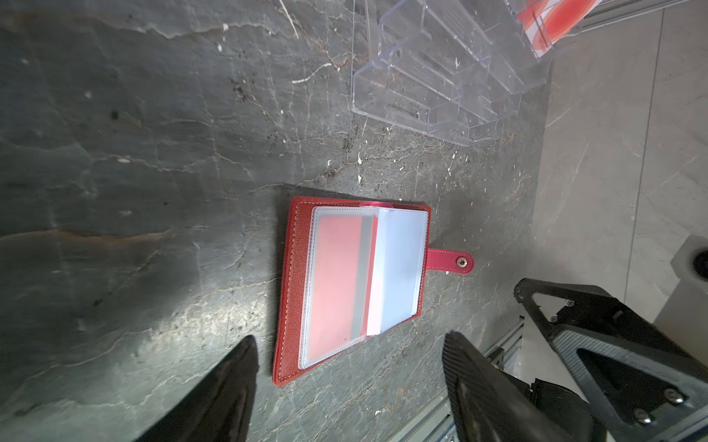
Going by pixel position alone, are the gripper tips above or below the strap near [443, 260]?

below

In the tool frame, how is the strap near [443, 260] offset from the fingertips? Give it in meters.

right 0.098; down 0.074; forward 0.149

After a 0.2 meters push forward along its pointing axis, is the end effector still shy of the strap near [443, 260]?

no

